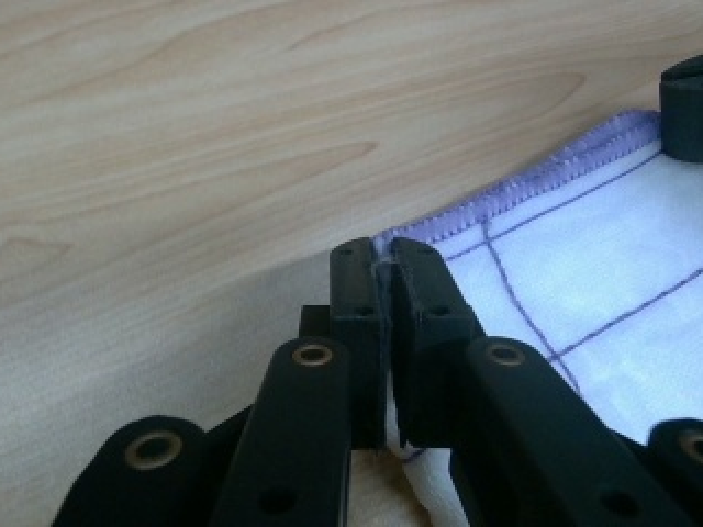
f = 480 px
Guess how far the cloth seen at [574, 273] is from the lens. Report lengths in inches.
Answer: approx. 5.1 inches
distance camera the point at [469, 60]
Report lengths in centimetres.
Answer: approx. 17.9 centimetres
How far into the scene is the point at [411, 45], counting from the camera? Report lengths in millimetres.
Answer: approx. 177 millimetres
